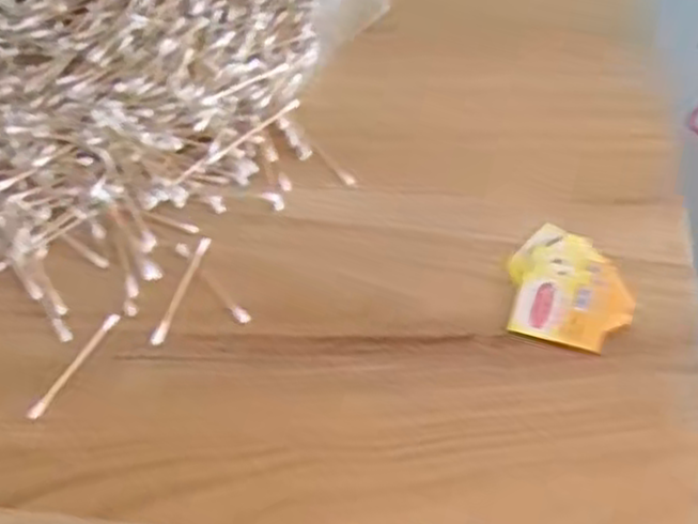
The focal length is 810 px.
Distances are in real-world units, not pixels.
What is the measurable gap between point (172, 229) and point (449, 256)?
6.58 inches

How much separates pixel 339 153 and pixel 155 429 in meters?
0.203

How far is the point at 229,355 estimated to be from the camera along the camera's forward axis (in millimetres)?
448

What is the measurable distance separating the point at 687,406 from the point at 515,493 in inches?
3.79

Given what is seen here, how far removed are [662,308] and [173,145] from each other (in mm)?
306

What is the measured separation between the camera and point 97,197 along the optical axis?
0.496 metres

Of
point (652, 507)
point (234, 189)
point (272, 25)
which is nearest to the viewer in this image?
point (652, 507)

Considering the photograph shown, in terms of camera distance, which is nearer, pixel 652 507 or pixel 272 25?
pixel 652 507

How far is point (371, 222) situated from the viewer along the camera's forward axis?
0.495 m

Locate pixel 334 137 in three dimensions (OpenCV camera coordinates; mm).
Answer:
(-10, -80, 522)

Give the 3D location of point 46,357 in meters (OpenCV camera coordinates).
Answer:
(-0.165, 0.052, 0.446)

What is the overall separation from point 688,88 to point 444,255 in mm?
254

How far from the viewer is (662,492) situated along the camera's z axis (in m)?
0.373

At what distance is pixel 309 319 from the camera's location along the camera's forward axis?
457 millimetres

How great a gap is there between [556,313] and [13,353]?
29.4cm

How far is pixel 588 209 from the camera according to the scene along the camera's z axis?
0.487 metres

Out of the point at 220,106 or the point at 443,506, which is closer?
the point at 443,506

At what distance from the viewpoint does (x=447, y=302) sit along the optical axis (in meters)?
0.460

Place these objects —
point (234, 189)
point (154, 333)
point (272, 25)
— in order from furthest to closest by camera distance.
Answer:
point (272, 25) → point (234, 189) → point (154, 333)

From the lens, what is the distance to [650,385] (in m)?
0.402

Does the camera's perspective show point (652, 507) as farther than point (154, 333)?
No

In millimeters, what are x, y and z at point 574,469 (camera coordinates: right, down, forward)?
(107, 98, 382)

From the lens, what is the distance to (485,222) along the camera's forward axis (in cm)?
49.1
